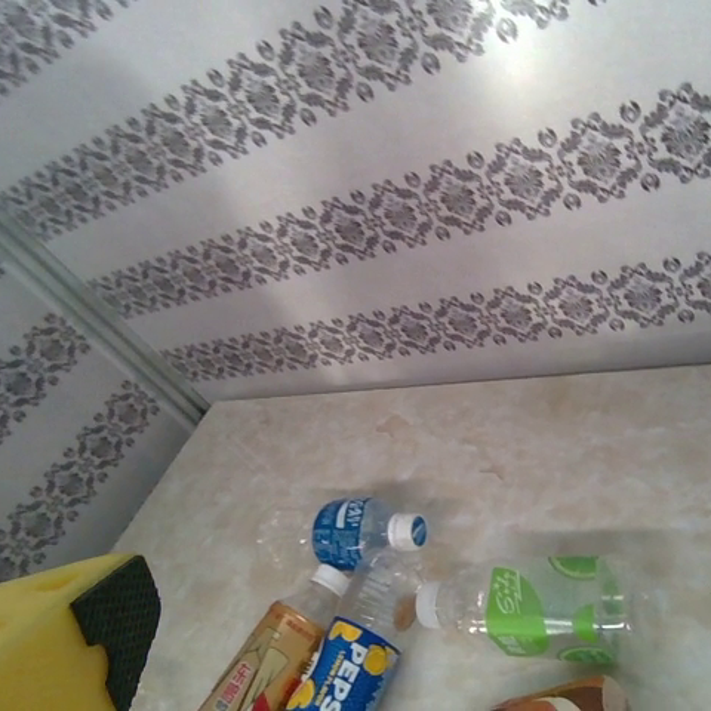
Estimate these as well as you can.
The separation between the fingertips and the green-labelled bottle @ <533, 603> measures 304 mm.
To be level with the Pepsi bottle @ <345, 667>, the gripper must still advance 199 mm.
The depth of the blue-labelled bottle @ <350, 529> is 484 mm.
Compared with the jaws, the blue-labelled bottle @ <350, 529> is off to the left.
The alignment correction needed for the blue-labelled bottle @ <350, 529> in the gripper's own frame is 72 mm to the left and 264 mm down.
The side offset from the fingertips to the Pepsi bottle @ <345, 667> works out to 63 mm to the left.
